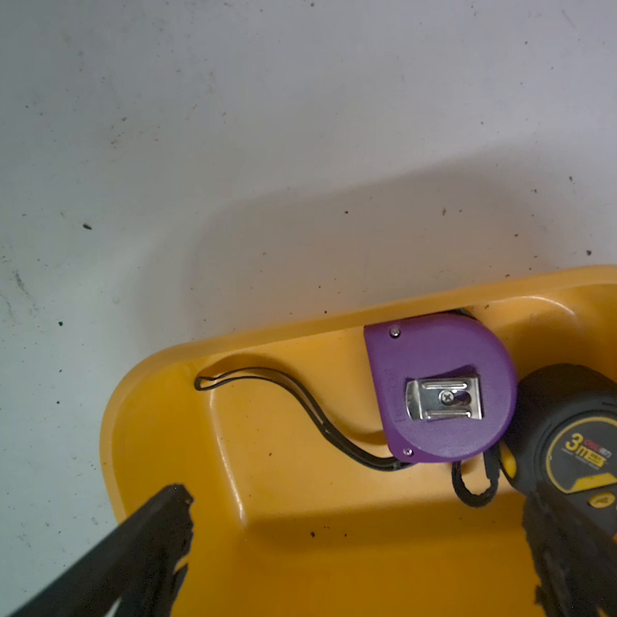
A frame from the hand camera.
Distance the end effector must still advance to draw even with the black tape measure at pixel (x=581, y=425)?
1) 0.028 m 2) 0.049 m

2)

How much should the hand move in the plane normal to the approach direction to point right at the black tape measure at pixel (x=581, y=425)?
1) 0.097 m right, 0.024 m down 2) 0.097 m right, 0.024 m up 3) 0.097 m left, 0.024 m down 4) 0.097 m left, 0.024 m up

1)

